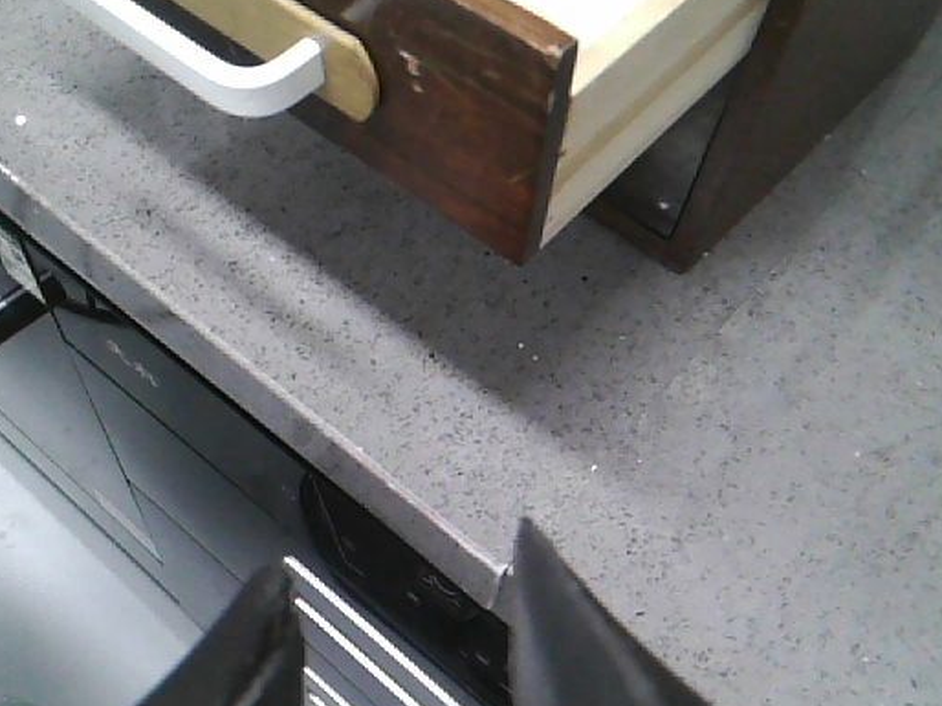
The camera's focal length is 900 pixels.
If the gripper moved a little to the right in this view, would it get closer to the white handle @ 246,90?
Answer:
no
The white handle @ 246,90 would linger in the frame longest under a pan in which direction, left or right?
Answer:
left
